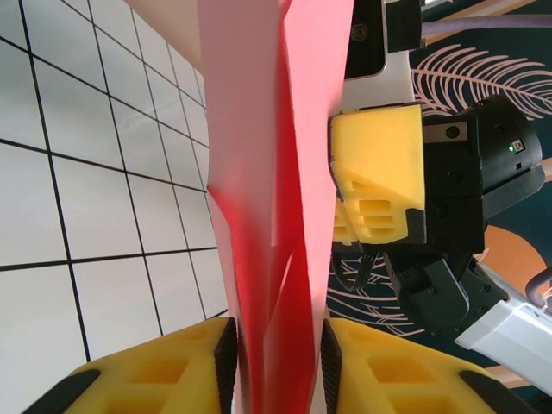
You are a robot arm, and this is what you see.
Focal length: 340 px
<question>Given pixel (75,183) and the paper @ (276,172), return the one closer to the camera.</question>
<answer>the paper @ (276,172)</answer>
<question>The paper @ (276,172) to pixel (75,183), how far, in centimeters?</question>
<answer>approx. 31.5 centimeters</answer>
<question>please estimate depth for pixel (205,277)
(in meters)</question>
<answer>approx. 0.503 meters</answer>
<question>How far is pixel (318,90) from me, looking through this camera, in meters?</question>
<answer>approx. 0.082 meters</answer>
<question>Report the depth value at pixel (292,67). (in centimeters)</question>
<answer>approx. 6.6 centimeters</answer>
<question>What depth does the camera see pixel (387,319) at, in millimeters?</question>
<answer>approx. 708 millimeters</answer>
